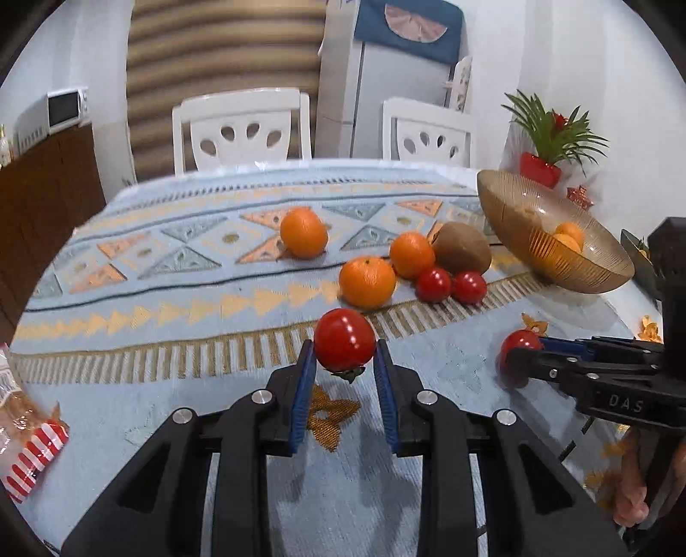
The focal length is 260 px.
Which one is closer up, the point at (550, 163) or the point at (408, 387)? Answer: point at (408, 387)
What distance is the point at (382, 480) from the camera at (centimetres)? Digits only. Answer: 10.7
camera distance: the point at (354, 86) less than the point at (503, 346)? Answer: Nope.
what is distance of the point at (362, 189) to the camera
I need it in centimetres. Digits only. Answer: 36.4
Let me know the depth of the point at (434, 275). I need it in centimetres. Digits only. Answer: 20.2
